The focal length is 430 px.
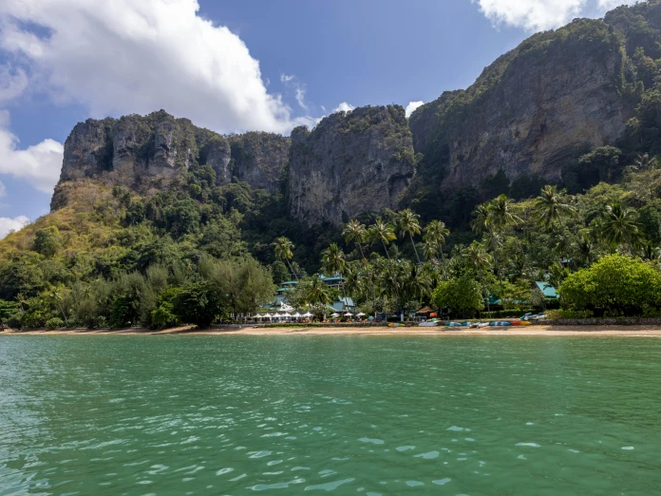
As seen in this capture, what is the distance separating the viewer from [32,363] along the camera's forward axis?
34.8 meters

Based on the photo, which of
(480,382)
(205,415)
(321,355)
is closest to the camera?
(205,415)

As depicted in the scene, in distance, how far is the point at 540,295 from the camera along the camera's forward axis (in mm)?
59915

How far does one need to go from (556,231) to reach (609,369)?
61.0 meters

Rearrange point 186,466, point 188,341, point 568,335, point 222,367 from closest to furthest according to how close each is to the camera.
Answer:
point 186,466, point 222,367, point 568,335, point 188,341

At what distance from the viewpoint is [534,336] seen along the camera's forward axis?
149ft

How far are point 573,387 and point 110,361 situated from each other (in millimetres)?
32521

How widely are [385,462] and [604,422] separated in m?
7.46

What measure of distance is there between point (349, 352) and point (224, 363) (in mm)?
11037

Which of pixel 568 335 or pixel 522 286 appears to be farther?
pixel 522 286

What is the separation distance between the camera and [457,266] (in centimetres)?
7181

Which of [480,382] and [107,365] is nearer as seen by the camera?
[480,382]

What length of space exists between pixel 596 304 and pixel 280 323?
50.1m

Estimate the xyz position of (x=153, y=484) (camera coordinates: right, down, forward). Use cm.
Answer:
(-378, 504, 908)

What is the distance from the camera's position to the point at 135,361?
3401cm

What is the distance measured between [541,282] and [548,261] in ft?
45.5

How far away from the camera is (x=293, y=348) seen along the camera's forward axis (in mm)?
43040

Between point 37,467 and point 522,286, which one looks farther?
point 522,286

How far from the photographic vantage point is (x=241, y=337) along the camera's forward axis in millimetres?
62370

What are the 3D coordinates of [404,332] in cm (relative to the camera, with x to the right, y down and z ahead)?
(1020, 1169, 5987)

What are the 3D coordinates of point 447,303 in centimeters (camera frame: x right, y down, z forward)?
(1731, 824, 6393)

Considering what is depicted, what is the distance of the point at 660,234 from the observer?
7300cm

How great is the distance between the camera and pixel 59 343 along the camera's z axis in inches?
2413
